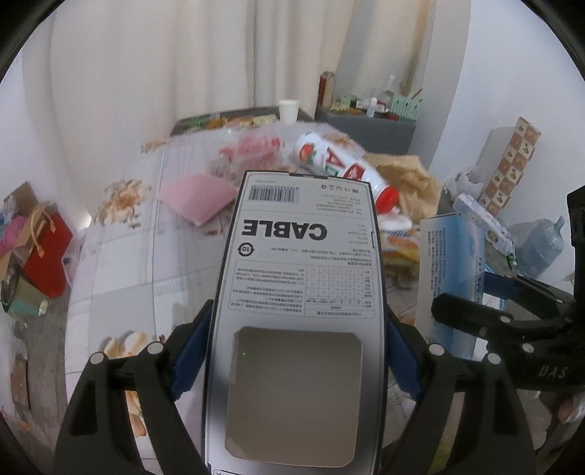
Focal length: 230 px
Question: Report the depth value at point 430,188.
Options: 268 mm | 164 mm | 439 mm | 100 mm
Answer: 268 mm

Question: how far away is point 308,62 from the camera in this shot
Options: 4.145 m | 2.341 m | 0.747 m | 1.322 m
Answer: 0.747 m

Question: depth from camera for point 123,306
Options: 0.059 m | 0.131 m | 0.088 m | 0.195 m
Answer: 0.195 m

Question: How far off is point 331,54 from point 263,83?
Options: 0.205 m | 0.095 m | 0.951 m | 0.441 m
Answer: 0.441 m

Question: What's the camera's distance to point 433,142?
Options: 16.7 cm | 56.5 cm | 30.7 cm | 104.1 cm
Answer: 104.1 cm

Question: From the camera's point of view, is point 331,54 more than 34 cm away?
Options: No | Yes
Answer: Yes

